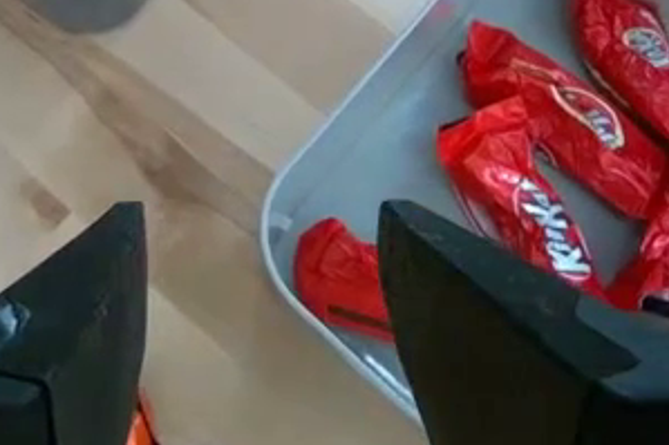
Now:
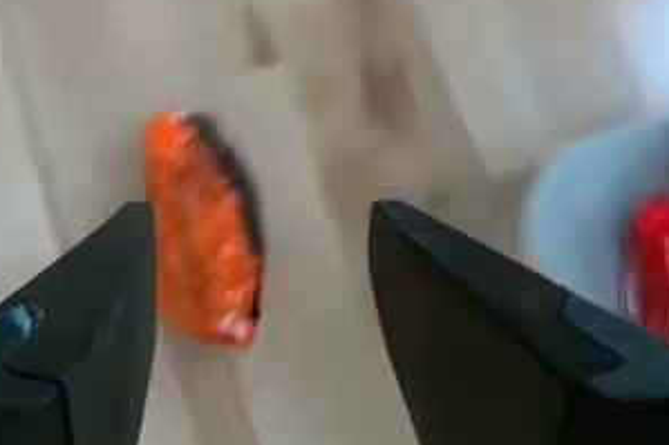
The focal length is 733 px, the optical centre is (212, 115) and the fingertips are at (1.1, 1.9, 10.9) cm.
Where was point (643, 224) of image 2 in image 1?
[446, 154]
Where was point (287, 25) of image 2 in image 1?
[54, 174]
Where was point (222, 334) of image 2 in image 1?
out of view
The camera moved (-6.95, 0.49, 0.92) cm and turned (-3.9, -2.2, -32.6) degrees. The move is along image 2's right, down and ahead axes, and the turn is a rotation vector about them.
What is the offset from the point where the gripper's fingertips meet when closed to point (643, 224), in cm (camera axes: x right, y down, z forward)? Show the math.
In image 1: (446, 154)
Lens distortion: small
With the camera's turn undone = (446, 154) rotated by (3.9, 2.2, 32.6) degrees = (429, 235)
Shift in x = 429 - 643 = -214 px
Pixels from centre = 429 - 212 = 217 px
Depth = (focal length * move right - pixels from centre * move ahead) / shift = (733 * (-6.95) - 217 * 0.92) / (-214) = (-5094.35 - 199.64) / (-214) = -5293.99 / (-214) = 24.7 cm
Right of the camera ~ 14.7 cm
Down from the camera ~ 3.7 cm
From the fingertips = (right, down, depth) - fingertips = (14.7, 3.7, 24.7) - (1.1, 1.9, 10.9) = (13.6, 1.8, 13.8) cm
Would closing now pinch that exact spot? no
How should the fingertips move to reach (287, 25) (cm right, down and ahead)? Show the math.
In image 1: (54, 174)
Lens distortion: small
With the camera's turn undone = (54, 174) rotated by (3.9, 2.2, 32.6) degrees = (89, 40)
Shift in x = 89 - 287 = -198 px
Pixels from centre = 89 - 212 = -123 px
Depth = (focal length * move right - pixels from centre * move ahead) / shift = (733 * (-6.95) - (-123) * 0.92) / (-198) = (-5094.35 - (-113.16)) / (-198) = -4981.19 / (-198) = 25.2 cm
Right of the camera = (x - centre x) * depth / focal length = (287 - 212) * 25.2 / 733 = 2.6 cm
Down from the camera = (y - centre y) * depth / focal length = (25 - 115) * 25.2 / 733 = -3.1 cm
From the fingertips = (right, down, depth) - fingertips = (2.6, -3.1, 25.2) - (1.1, 1.9, 10.9) = (1.5, -5.0, 14.3) cm
Would closing now pinch that exact spot? no
